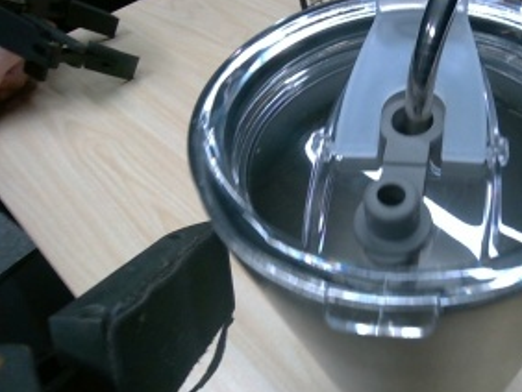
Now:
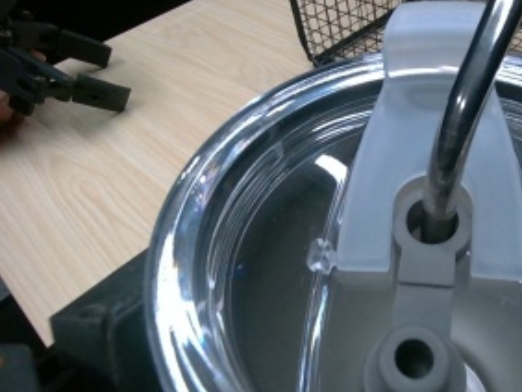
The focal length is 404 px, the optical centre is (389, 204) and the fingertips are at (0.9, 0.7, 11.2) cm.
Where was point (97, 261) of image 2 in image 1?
[113, 215]
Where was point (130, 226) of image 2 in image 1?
[143, 184]
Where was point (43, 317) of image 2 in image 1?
[66, 264]
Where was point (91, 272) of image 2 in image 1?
[108, 225]
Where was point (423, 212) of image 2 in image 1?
[405, 116]
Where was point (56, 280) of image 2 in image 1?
[75, 231]
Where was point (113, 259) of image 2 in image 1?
[129, 214]
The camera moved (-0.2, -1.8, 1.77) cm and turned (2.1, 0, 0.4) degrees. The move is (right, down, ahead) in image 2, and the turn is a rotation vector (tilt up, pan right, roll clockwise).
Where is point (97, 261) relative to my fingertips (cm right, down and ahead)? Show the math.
Same point in image 1: (113, 215)
Lens distortion: small
With the camera's turn undone = (113, 215) rotated by (-2.1, 0, -0.4) degrees = (113, 232)
Parallax in y = 232 - 261 = -29 px
Pixels from centre = 232 - 204 = 28 px
Depth = (focal length * move down - pixels from centre * move ahead) / parallax = (404 * (-1.8) - 28 * 1.77) / (-29) = (-727.2 - 49.56) / (-29) = -776.76 / (-29) = 26.8 cm
Right of the camera: about -19.6 cm
Down from the camera: about 3.8 cm
Offset = (right, down, depth) - fingertips = (-19.6, 3.8, 26.8) - (0.9, 0.7, 11.2) = (-20.5, 3.1, 15.6) cm
Would the fingertips close on that exact spot? no
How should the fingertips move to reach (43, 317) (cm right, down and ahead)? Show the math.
Same point in image 1: (66, 264)
Lens distortion: small
With the camera's turn undone = (66, 264) rotated by (-2.1, 0, -0.4) degrees = (64, 281)
Parallax in y = 281 - 317 = -36 px
Pixels from centre = 281 - 204 = 77 px
Depth = (focal length * move down - pixels from centre * move ahead) / parallax = (404 * (-1.8) - 77 * 1.77) / (-36) = (-727.2 - 136.29) / (-36) = -863.49 / (-36) = 24.0 cm
Right of the camera: about -20.8 cm
Down from the camera: about 6.8 cm
Offset = (right, down, depth) - fingertips = (-20.8, 6.8, 24.0) - (0.9, 0.7, 11.2) = (-21.7, 6.1, 12.8) cm
Would the fingertips close on that exact spot? no
